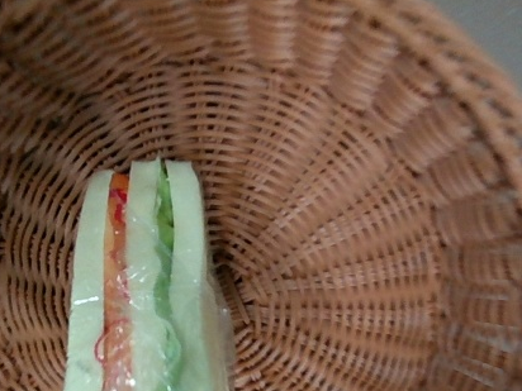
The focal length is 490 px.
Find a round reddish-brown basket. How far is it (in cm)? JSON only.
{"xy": [398, 228], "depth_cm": 22.4}
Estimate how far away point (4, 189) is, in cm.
22.6
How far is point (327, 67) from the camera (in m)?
0.206
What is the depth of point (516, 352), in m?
0.205
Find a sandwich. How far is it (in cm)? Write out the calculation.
Pixel: (147, 366)
Edge pixels: (68, 348), (230, 357)
Size in pixels = √((230 - 68)² + (357 - 348)²) = 162 px
Actual size ≈ 5.5 cm
Depth = focal length · actual size / size in pixels = 490 · 5.5 / 162 = 16.6 cm
